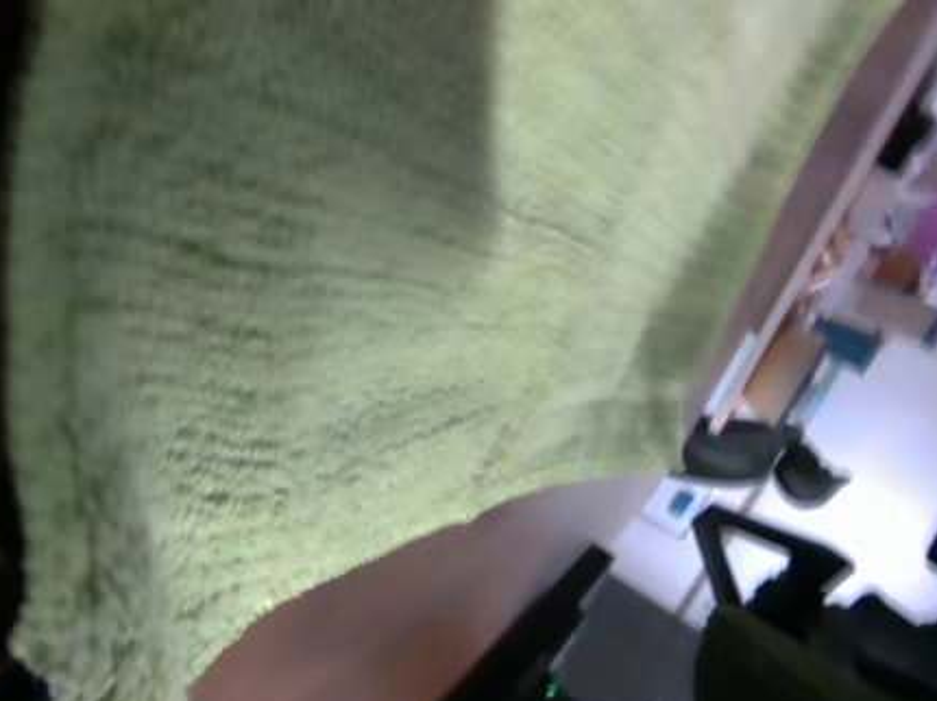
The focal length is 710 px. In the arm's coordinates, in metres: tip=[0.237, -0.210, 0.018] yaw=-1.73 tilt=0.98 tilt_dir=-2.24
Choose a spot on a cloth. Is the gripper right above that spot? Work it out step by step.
Cloth: at (393, 214)
Spot straight below the gripper: (257, 535)
Offset right in the image ≈ 0.037 m
Offset up in the image ≈ 0.036 m
Image right, in the arm's axes = (cos(yaw), sin(yaw)) = (cos(-1.73), sin(-1.73)) = (-0.159, -0.987)
Image up, in the arm's axes = (-sin(yaw), cos(yaw)) = (0.987, -0.159)
Move = offset right * image right + offset up * image up = 0.037 * (-0.159, -0.987) + 0.036 * (0.987, -0.159) = (0.030, -0.042) m
Goal = tip + move = (0.237, -0.210) + (0.030, -0.042) = (0.267, -0.252) m
Length of the move = sqrt(0.030^2 + (-0.042)^2) = 0.052 m
Lined up (within 0.02 m)? 0.052 >= 0.02, so no
